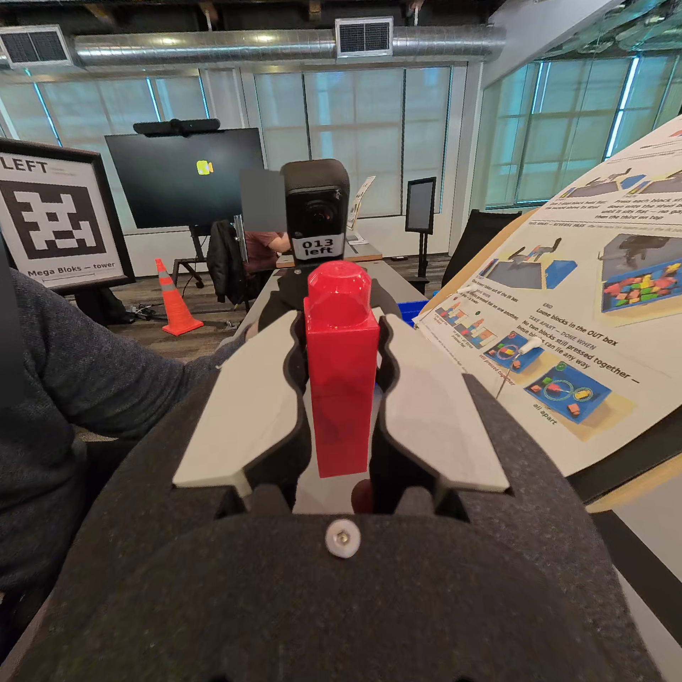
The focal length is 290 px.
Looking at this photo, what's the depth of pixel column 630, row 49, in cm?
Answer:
Maybe 384 centimetres.
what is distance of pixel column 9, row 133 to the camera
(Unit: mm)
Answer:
Around 4163 millimetres.
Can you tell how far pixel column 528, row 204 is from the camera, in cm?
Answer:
The camera is 498 centimetres from pixel column 528, row 204.
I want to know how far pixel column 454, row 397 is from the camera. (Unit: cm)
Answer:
Approximately 8 centimetres.
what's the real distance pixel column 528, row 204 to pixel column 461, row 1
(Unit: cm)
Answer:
Somewhere around 292 centimetres.
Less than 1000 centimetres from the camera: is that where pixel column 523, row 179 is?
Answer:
Yes
